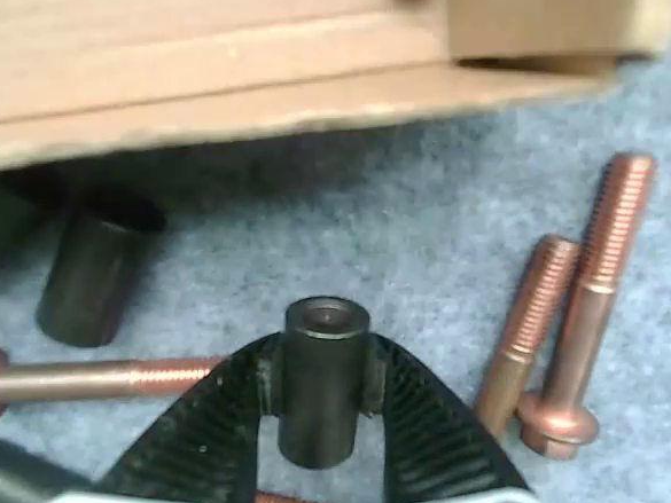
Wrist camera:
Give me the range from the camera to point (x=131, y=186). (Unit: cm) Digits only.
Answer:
11.6
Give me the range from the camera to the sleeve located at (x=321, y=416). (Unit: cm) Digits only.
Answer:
11.3
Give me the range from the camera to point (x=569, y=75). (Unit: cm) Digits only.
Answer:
6.1
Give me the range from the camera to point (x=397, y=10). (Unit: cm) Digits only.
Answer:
9.7
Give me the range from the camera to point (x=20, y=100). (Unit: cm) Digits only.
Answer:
10.7
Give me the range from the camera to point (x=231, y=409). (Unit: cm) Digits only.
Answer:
9.7
